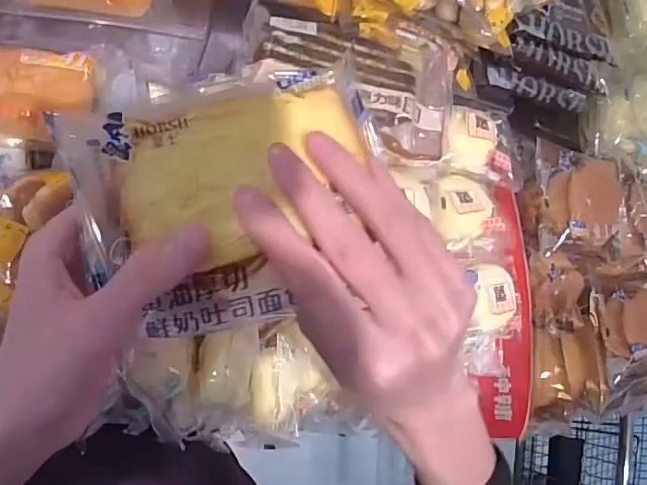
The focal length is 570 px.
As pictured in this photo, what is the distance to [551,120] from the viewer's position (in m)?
0.531

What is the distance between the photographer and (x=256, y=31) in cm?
39.4

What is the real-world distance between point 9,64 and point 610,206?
0.495 metres

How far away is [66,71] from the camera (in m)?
0.307

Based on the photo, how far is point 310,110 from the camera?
24.6cm

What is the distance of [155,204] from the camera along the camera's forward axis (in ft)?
0.722

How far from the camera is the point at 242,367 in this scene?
38.9 centimetres

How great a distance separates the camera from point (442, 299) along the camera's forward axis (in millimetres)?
230

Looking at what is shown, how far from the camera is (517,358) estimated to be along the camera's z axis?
1.594 feet

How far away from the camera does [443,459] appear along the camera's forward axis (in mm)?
292

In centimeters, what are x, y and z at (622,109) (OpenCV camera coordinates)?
(29.6, -12.4, 48.9)

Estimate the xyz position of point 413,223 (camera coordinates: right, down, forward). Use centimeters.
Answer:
(3.8, -0.8, 23.8)

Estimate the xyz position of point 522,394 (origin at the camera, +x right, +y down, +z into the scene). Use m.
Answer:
(0.181, 0.132, 0.474)
